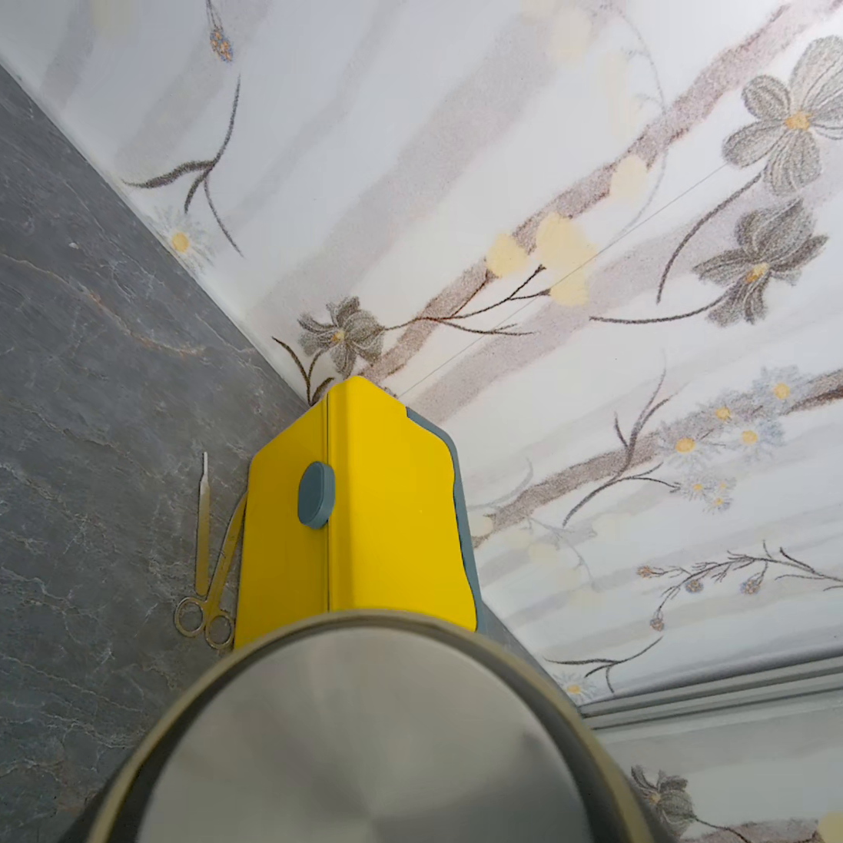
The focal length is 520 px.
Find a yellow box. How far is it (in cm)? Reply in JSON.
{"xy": [388, 555], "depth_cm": 35.8}
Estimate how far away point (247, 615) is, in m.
0.40
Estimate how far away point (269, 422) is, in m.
0.53
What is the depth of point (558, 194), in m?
0.46
